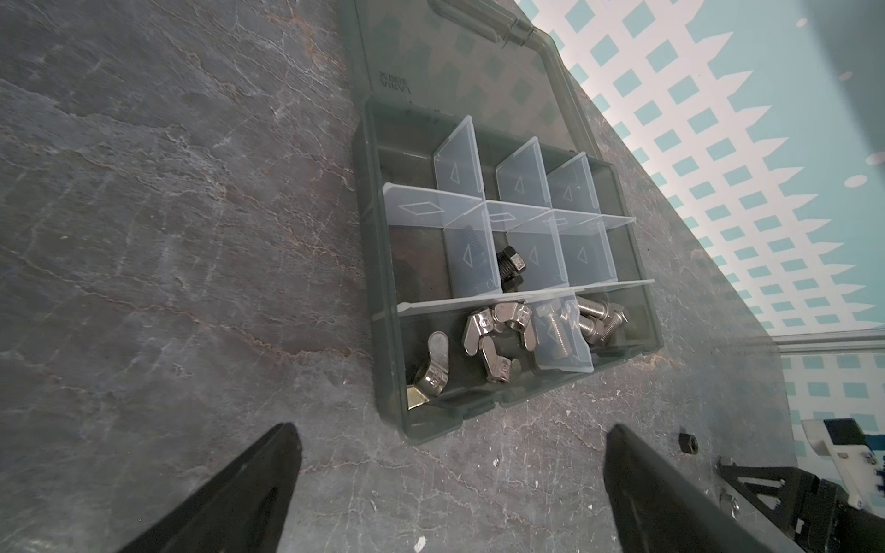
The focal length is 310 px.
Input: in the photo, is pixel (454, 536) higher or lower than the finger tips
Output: lower
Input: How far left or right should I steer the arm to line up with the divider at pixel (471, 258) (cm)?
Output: right 2.0 centimetres
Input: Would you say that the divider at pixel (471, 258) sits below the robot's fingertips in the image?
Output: no
